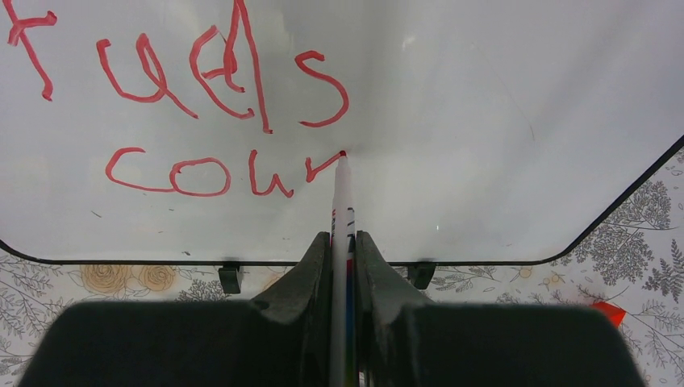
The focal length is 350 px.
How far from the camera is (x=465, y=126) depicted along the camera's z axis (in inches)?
6.83

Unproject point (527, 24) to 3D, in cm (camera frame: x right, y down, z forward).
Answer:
(7.2, -6.8, 13.5)

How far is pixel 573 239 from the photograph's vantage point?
0.262 meters

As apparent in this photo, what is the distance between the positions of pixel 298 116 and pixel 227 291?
0.548 ft

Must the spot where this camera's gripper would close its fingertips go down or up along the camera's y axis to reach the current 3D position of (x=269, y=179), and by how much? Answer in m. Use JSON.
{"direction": "up", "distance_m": 0.029}

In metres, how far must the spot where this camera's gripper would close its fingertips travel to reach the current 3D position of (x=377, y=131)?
0.060

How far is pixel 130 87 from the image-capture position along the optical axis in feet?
0.496

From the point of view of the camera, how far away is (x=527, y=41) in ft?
0.462

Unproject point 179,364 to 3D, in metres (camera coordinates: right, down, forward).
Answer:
(-0.015, 0.015, 0.031)

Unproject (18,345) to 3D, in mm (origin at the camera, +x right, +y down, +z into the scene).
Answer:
(-264, 120, 280)

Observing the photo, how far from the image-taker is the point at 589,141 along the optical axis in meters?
0.184

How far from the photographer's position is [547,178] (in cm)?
20.6

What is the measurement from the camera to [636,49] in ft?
0.475

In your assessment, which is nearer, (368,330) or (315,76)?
(368,330)

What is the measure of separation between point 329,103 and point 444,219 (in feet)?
0.390

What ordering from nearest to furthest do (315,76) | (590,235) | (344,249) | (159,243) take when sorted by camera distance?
(344,249)
(315,76)
(159,243)
(590,235)

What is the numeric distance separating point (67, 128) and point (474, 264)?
28.4 centimetres

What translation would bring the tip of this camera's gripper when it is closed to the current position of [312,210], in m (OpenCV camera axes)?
(-0.020, -0.010, 0.073)

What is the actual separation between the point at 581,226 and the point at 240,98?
24.4 centimetres

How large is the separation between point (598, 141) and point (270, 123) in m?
0.172

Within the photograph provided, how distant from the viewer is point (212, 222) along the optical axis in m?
0.229

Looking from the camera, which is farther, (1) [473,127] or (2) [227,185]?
(2) [227,185]

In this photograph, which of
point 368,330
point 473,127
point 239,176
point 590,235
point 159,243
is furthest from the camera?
point 590,235

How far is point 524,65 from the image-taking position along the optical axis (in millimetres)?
149

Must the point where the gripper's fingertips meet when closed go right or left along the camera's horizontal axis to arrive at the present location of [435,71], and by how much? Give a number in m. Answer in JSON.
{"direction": "right", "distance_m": 0.040}

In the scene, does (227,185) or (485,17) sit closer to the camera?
(485,17)

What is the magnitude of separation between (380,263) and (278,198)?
11.8 centimetres
